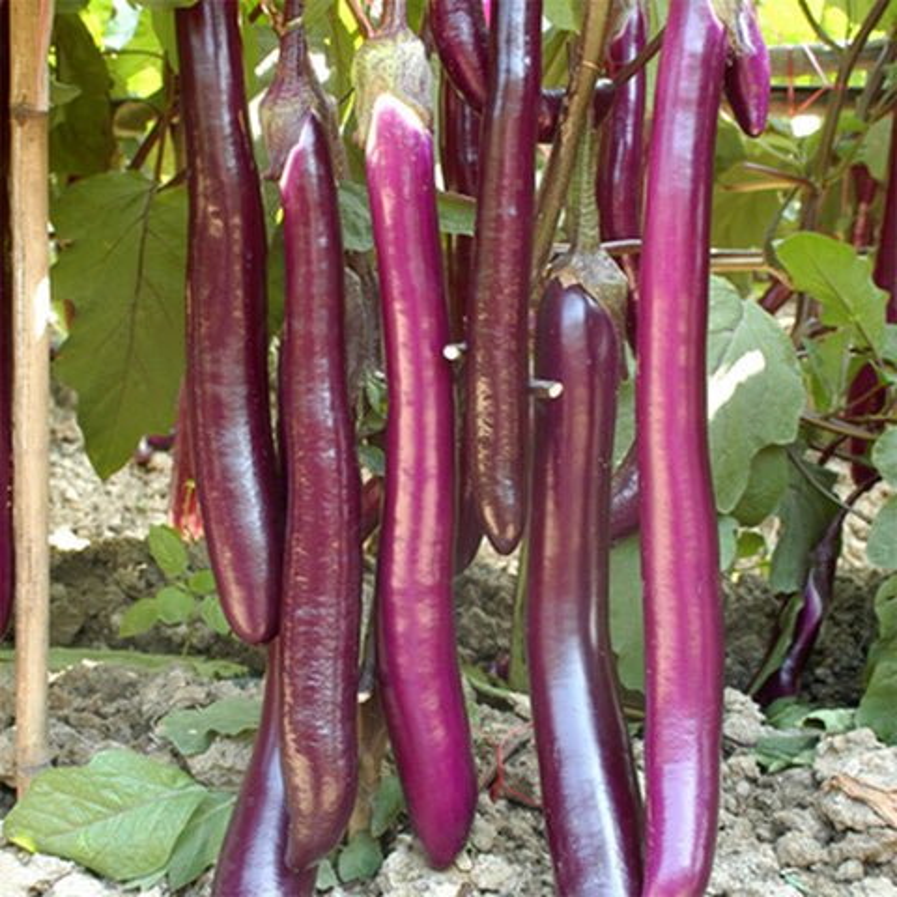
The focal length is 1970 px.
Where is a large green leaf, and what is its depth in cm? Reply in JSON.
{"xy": [120, 307], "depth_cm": 111.2}
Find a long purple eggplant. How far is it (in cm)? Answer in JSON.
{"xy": [415, 492], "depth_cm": 79.4}
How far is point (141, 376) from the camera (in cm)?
111.6
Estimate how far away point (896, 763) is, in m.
0.925
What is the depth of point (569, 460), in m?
0.812
